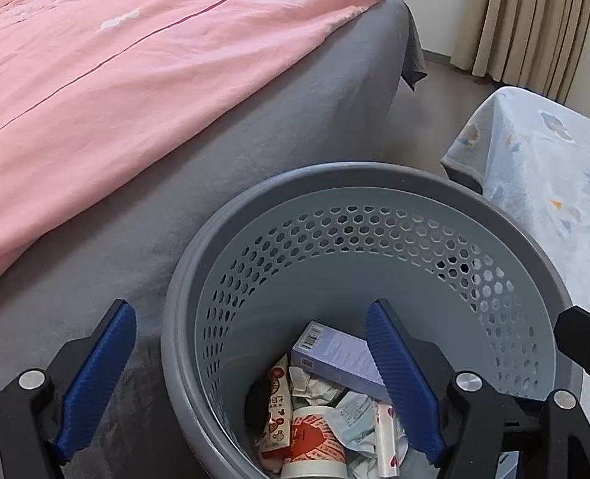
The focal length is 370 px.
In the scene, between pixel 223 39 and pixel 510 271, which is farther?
pixel 223 39

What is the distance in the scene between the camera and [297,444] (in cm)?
31.8

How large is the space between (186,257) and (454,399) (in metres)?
0.170

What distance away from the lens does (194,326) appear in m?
0.192

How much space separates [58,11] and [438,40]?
1.922 metres

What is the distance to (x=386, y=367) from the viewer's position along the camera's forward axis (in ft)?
0.337

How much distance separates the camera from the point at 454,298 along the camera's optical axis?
314mm

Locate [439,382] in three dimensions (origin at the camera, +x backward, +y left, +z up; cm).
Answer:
(-8.1, -3.6, -3.5)

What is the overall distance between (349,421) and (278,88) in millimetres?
343

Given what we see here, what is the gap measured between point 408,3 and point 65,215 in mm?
2093

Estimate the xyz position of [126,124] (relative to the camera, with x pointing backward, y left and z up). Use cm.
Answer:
(-23.5, 12.1, 8.4)

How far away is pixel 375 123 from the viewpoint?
64.3 centimetres

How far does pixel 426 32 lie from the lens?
1727 mm

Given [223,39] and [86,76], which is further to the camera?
[223,39]

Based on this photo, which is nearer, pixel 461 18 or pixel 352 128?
pixel 352 128

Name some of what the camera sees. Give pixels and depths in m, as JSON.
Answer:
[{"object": "red-and-white paper cup", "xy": [314, 450], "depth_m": 0.308}]

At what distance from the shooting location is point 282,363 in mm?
393

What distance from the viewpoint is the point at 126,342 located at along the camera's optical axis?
102mm
